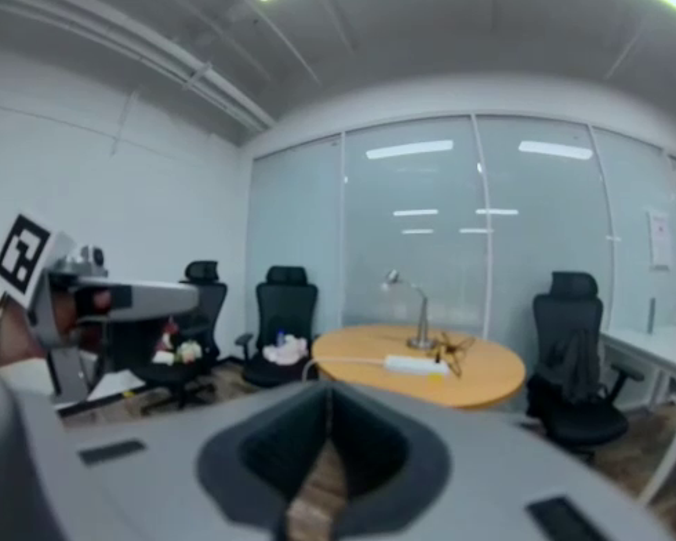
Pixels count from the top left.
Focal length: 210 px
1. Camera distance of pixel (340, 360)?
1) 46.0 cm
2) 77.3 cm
2) 77.3 cm
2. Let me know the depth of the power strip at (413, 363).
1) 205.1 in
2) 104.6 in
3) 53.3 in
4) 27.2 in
4) 27.2 in
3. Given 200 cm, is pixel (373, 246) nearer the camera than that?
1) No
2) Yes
2) Yes
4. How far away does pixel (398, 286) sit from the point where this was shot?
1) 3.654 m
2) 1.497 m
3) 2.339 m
2) 1.497 m
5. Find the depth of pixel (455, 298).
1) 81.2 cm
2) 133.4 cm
2) 133.4 cm
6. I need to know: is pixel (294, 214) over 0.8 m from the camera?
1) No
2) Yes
2) Yes
